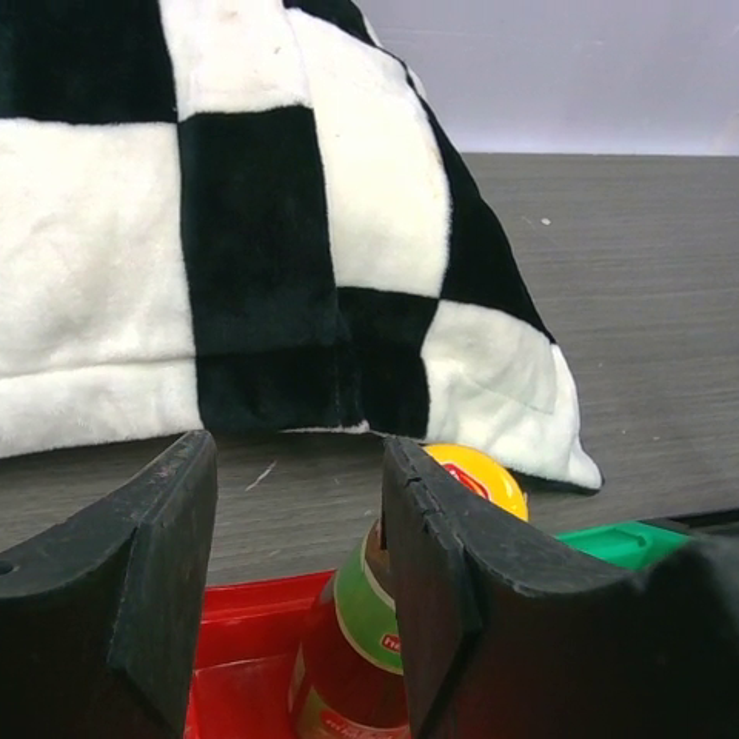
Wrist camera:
What is the lateral distance, with direction, from the gripper tips to the red tray located at (242, 621)? Answer: 2.5 cm left
What is the lateral distance, with direction, from the gripper tips to the yellow-capped bottle located at (342, 647)? Answer: 1.3 cm right
How far forward along the gripper's pointing direction does the red tray located at (242, 621) sit relative to the gripper's fingertips? Answer: ~1.7 cm
